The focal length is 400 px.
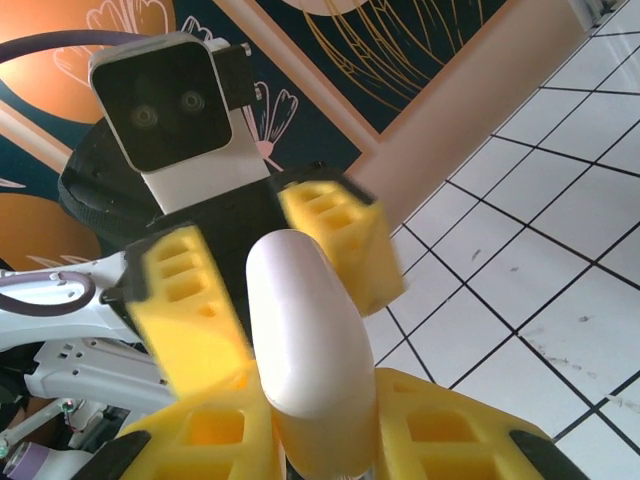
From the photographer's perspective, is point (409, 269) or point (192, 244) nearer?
point (192, 244)

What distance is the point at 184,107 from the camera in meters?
0.145

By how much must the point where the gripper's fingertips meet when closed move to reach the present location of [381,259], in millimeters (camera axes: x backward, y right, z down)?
(-31, 17, -30)

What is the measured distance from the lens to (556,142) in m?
0.514

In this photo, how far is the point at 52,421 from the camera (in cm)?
127.0

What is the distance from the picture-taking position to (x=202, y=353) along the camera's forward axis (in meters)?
0.099

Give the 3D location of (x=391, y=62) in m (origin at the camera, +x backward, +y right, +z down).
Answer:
(-0.642, 0.117, -0.297)

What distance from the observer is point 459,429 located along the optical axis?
64mm

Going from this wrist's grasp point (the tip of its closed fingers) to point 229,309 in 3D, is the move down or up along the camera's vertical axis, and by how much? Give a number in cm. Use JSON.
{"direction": "up", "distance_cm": 1.8}

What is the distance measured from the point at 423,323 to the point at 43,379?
42.1 centimetres

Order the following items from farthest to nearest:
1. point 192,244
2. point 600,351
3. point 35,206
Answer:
point 35,206 > point 600,351 > point 192,244

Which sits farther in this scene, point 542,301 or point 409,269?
point 409,269

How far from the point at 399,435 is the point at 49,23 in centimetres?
69.1

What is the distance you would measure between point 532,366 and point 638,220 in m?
0.173

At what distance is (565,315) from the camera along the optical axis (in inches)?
14.52

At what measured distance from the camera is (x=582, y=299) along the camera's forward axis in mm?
366

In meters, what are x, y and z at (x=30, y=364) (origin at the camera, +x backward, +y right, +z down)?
(-0.385, -0.285, 0.119)

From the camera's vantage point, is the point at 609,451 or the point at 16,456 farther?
the point at 16,456

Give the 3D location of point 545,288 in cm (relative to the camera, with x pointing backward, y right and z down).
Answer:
(-40.1, 23.1, 4.5)

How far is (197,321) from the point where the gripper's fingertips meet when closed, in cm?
3.7

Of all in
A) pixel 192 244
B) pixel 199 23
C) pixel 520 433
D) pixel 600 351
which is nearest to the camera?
pixel 520 433

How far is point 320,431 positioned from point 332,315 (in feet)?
0.065

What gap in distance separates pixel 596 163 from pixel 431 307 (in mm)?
252

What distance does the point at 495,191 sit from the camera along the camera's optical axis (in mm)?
547

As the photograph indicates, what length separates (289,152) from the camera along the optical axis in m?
0.667

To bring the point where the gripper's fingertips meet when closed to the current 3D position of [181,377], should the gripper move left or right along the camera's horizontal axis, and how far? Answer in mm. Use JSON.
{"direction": "left", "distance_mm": 39}

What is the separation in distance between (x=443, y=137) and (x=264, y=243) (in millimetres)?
680
